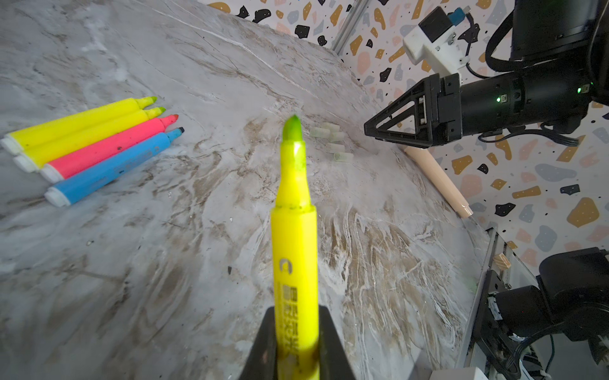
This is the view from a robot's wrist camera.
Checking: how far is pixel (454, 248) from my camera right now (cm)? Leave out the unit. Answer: 42.2
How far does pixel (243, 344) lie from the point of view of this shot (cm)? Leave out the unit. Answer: 16.7
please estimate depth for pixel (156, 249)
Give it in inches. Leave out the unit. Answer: 6.8
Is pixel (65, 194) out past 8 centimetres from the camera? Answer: Yep
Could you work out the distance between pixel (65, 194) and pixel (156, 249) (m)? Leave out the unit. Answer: 0.067
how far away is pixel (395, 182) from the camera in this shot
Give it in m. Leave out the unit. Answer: 0.440
